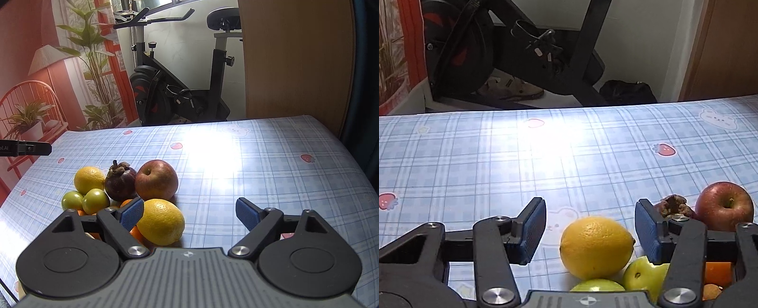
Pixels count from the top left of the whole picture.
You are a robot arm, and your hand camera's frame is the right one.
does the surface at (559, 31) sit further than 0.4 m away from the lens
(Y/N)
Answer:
Y
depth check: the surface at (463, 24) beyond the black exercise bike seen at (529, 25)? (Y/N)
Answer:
Y
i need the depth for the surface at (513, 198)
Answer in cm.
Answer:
Looks like 32.4 cm.
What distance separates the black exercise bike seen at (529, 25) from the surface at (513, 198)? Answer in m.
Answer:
About 0.626 m, straight-line.
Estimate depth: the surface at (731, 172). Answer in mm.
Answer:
Estimated at 359 mm.
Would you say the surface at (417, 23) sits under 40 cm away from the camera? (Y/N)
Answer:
N
